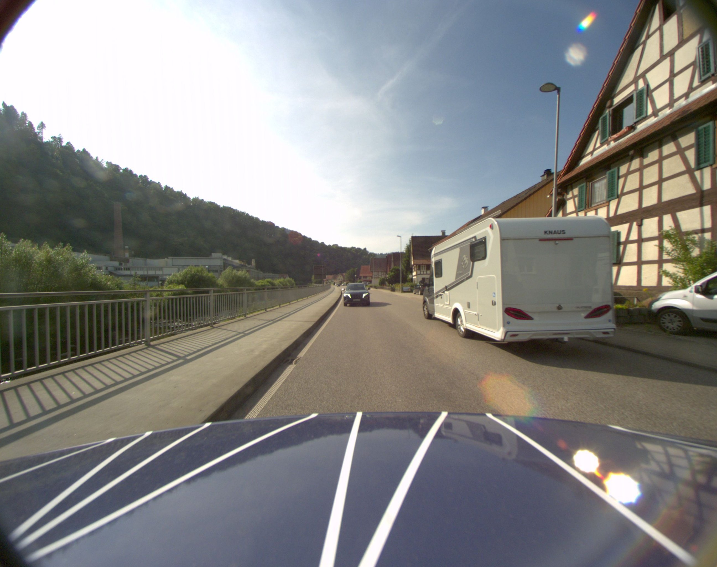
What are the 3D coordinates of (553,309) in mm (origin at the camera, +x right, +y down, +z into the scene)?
(2835, 339, 3679)

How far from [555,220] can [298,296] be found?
18260 millimetres

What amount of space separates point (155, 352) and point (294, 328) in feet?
12.9

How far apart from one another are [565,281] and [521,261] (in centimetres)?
65

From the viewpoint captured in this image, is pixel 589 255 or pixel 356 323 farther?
pixel 356 323

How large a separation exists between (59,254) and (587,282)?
46.7 m

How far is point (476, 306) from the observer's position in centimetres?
572

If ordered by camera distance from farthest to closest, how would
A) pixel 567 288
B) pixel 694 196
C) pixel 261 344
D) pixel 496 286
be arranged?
pixel 694 196 > pixel 261 344 > pixel 496 286 > pixel 567 288

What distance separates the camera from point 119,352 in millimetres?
4838

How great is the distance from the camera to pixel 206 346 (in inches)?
241

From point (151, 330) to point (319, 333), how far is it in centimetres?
455

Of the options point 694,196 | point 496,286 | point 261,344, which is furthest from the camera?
point 694,196

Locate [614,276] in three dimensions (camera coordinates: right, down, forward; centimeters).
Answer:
(374, -15, 370)

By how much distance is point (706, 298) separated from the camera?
5452mm

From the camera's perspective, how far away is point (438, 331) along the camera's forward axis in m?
8.66

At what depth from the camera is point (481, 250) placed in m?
5.32

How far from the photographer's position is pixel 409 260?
5400cm

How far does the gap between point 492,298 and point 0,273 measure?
1662 inches

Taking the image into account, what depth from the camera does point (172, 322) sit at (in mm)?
6185

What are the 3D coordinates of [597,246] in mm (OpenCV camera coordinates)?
(3500, -580, 3704)

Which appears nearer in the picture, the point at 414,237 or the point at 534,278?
the point at 534,278

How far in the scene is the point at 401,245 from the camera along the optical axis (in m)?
35.6
